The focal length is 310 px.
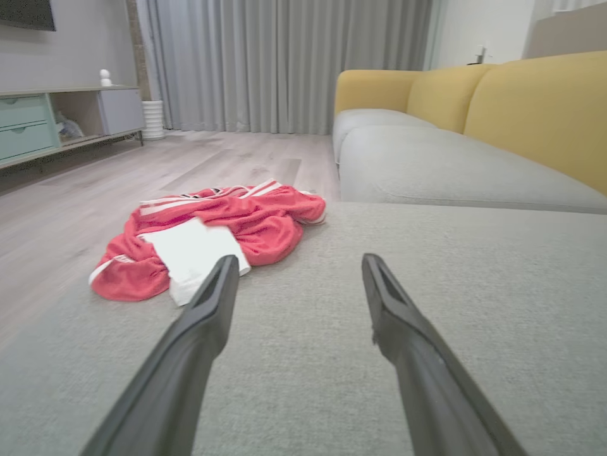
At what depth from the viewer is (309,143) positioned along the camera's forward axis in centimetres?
318.4

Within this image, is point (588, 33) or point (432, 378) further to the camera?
point (588, 33)

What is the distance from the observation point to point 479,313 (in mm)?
243

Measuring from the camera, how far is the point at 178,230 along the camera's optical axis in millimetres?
305

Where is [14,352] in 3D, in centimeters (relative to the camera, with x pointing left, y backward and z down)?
(22.3, -22.1, 9.6)

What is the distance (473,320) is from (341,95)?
289.4 cm

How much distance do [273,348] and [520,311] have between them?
20.0cm

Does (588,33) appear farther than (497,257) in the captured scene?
Yes

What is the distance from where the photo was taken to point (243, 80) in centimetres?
360.3

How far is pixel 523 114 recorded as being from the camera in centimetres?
111.7

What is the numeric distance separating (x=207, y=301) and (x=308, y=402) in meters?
0.135

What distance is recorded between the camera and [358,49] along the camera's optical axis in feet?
11.222

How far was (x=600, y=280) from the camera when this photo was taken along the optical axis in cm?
28.0

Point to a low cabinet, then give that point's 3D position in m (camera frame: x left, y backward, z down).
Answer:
(9, 126), at (1.563, -1.576, -0.540)

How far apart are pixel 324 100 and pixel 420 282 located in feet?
12.142

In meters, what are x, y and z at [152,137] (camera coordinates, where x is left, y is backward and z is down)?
(1.521, -3.109, -0.911)

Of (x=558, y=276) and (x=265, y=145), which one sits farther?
(x=265, y=145)

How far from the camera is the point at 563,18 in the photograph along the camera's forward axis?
134.9cm
